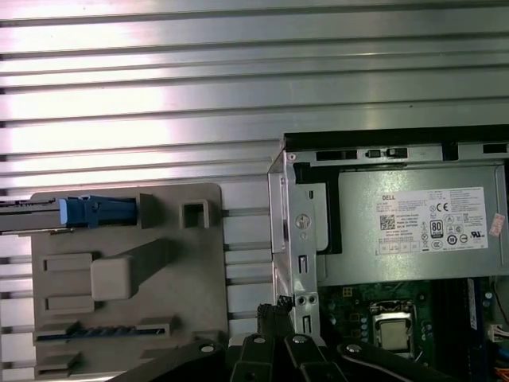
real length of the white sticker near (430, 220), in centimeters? 7.6 centimeters end to end.
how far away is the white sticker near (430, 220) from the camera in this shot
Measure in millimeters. Maybe 213 millimeters.
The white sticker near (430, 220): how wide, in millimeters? That'd be about 41 millimeters.
